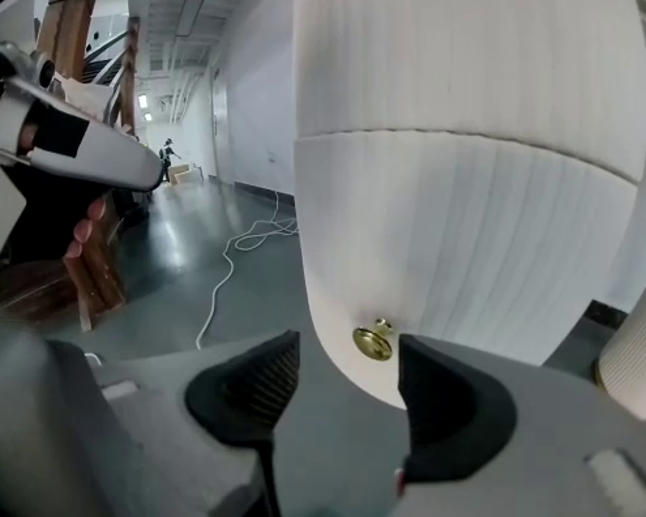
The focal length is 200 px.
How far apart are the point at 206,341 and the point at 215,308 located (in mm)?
136

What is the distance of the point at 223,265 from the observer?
0.87 meters

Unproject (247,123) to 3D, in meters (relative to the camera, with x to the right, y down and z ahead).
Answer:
(-0.836, -1.392, 1.763)

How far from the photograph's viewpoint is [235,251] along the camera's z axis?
0.98m

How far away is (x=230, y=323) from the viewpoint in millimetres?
588

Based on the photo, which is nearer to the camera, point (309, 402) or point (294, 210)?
point (309, 402)

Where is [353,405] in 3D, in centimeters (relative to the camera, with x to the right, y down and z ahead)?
(5.5, 31.3, 37.0)

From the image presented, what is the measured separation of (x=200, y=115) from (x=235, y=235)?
3.92m

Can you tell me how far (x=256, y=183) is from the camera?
200.9cm

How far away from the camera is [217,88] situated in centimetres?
221.7

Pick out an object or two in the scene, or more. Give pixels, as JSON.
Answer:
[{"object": "brass knob", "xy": [373, 341]}]

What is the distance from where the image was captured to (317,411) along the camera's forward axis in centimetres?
36.6

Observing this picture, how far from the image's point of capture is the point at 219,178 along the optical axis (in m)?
3.09

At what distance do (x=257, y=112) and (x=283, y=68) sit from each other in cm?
55.2

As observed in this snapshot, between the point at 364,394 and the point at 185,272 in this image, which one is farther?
the point at 185,272

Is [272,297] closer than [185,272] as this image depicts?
Yes

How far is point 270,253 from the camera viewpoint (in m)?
0.94

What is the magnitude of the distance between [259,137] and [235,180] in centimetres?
102.4
